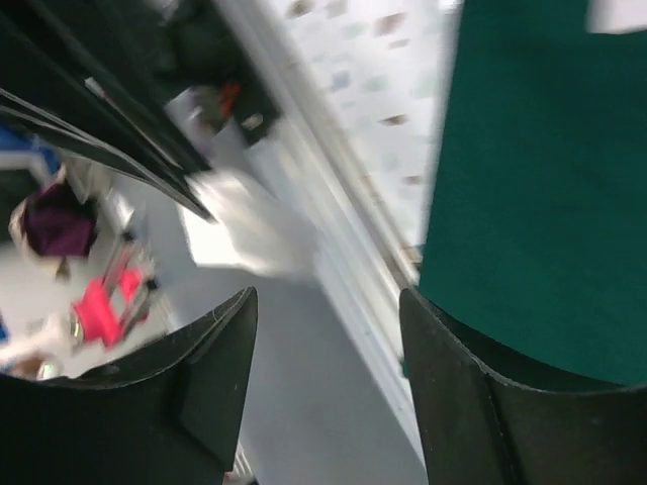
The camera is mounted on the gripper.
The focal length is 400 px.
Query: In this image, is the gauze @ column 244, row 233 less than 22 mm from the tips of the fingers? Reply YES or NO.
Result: NO.
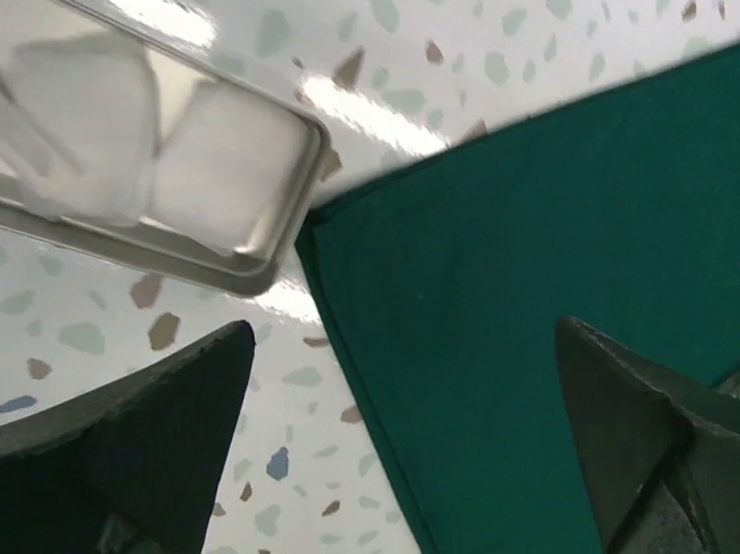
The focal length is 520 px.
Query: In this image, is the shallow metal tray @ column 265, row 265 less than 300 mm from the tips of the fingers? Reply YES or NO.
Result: YES.
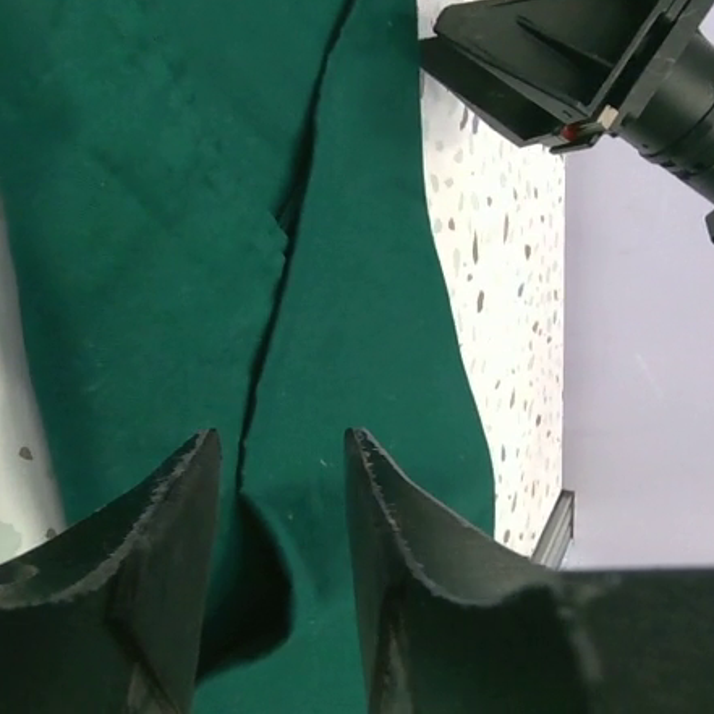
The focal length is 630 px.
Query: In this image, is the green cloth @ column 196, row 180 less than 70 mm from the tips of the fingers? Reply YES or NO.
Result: NO.
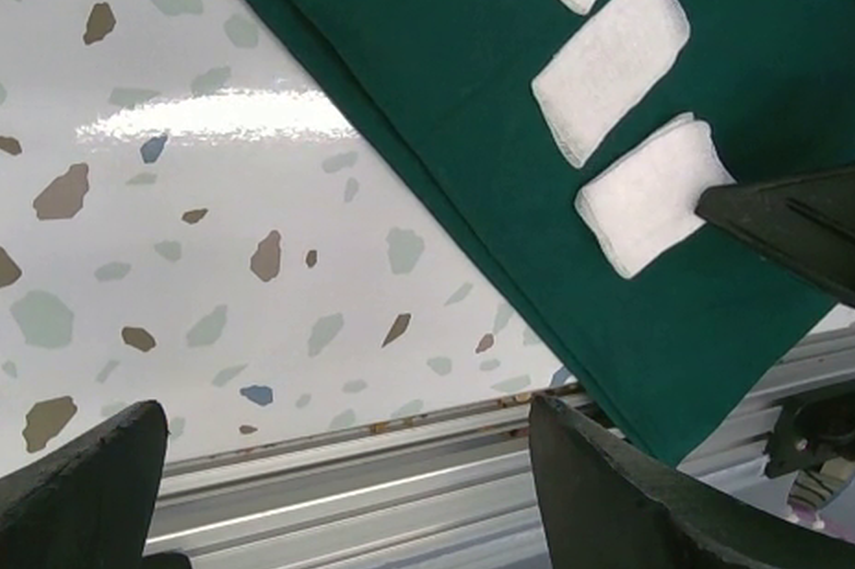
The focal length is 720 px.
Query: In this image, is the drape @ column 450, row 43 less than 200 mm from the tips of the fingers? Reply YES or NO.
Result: YES.
